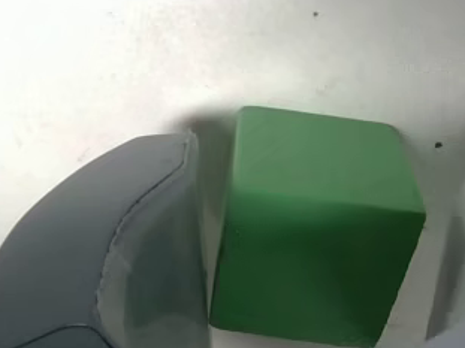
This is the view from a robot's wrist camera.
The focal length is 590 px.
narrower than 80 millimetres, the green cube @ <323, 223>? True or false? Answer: true
